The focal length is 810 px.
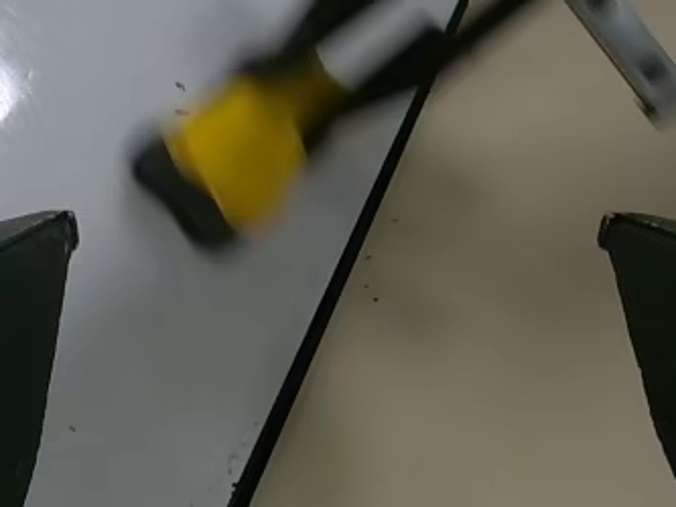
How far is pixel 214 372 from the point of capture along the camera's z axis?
7.80 inches

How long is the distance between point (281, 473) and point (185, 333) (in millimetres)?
44

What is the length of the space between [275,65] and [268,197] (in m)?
0.033

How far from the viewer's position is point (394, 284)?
0.250m

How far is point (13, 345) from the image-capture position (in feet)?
0.255

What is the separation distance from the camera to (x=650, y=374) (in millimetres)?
98

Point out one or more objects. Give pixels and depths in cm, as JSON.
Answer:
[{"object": "eraser", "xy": [230, 149], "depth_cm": 19.3}]

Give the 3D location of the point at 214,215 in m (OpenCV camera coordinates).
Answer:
(-0.031, -0.009, 0.198)

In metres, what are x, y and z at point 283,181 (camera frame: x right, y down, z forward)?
(-0.014, -0.018, 0.203)

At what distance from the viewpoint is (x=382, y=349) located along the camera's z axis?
23.6 cm

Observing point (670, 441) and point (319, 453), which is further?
point (319, 453)

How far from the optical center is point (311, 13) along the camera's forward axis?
193 millimetres

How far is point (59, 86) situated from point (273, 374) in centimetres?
9.1

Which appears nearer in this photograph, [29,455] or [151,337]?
[29,455]

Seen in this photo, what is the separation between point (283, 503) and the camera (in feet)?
0.662

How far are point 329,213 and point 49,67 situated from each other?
9.2cm

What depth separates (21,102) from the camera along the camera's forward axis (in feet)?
0.588
